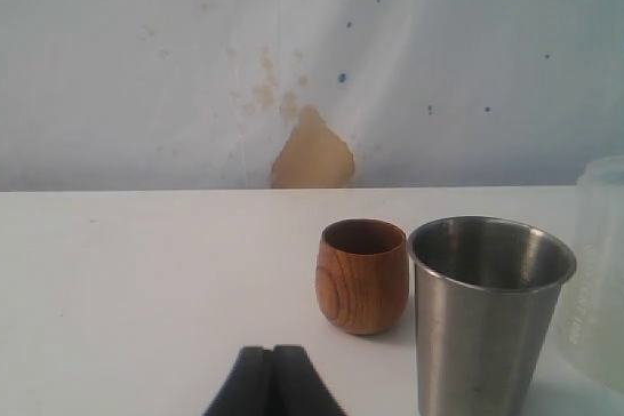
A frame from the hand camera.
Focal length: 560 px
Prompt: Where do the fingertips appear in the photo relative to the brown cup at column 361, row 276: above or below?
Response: below

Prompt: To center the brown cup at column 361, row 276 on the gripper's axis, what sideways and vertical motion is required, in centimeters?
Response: 7.0 to the right / 10.3 down

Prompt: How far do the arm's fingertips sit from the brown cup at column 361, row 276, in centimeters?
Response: 29.5

